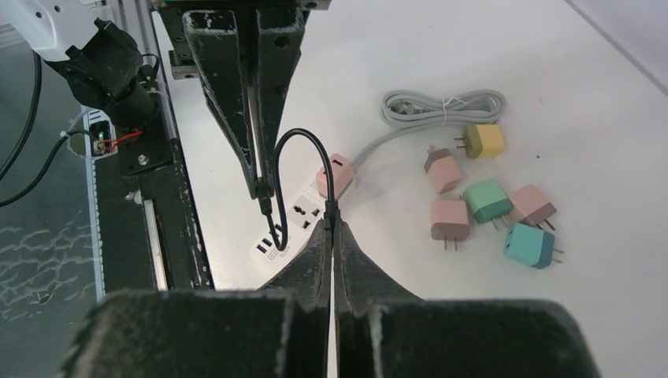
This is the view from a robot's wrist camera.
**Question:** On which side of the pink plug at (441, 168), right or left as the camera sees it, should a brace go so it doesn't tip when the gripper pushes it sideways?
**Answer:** right

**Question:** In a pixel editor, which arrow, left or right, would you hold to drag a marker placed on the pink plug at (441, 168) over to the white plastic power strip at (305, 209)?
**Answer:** left

